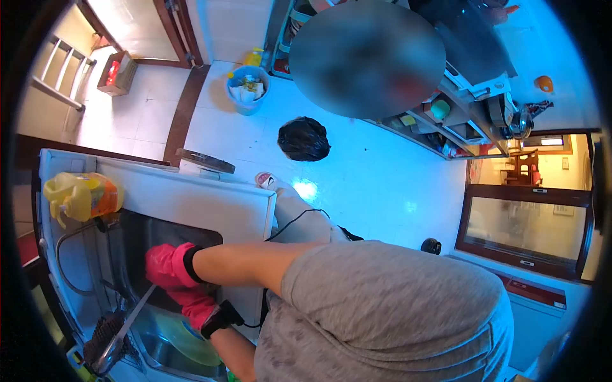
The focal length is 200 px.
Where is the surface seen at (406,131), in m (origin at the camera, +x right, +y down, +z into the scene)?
(0.826, -0.472, 1.497)

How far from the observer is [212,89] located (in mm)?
1048

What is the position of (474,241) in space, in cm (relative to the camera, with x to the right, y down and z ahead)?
(212.1, 72.0, 178.0)

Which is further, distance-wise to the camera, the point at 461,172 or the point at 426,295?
the point at 461,172

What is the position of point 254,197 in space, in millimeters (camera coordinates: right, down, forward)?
(-126, 25, 428)

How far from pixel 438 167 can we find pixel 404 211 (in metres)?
0.630

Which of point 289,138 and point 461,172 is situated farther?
point 461,172

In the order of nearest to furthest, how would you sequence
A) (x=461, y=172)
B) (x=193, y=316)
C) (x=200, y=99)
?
(x=193, y=316) < (x=200, y=99) < (x=461, y=172)

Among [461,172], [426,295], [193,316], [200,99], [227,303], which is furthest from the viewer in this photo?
[461,172]

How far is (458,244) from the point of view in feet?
6.378

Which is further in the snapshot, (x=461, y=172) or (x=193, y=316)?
(x=461, y=172)

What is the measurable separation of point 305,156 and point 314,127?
0.192 meters

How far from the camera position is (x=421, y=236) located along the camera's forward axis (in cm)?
174.3

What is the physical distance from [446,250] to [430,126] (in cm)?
165.8

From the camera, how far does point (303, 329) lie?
0.542 ft

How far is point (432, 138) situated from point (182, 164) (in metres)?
2.007

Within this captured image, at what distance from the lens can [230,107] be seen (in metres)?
1.072

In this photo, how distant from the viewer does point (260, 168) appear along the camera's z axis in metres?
1.207

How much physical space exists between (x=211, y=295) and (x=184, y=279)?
0.104 meters

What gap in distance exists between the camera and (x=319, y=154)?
1.182m

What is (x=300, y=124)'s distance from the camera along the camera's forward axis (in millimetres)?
1151

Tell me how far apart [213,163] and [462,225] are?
8.886 ft

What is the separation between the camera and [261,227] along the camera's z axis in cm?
43.5
